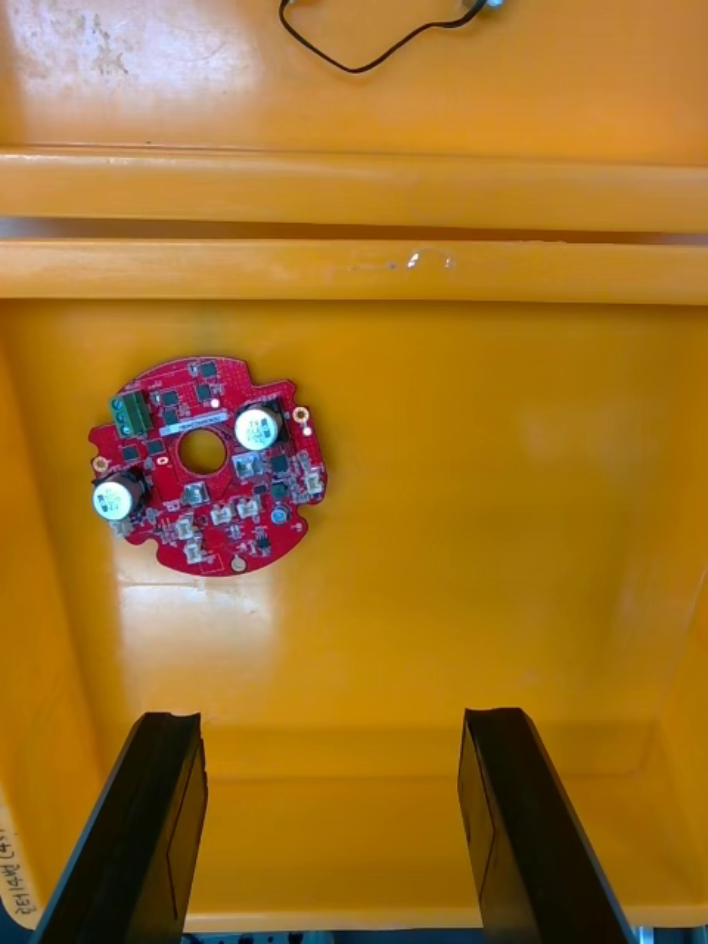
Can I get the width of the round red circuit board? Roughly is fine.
~92 millimetres

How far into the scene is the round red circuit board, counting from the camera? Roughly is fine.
~234 millimetres

